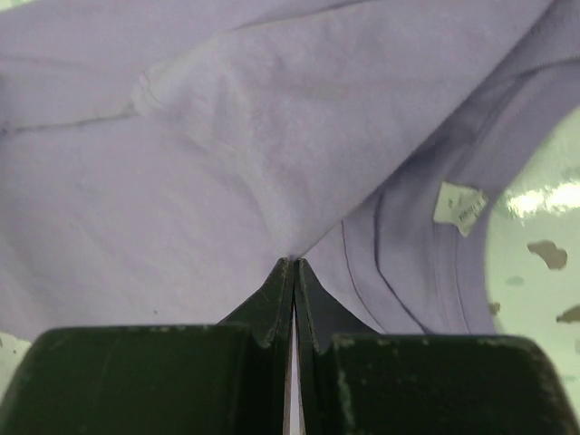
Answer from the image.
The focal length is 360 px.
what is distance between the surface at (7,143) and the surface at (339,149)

36 cm.

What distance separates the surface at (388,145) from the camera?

18 cm.

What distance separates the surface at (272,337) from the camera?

7 cm.

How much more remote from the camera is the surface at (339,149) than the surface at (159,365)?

15 cm.

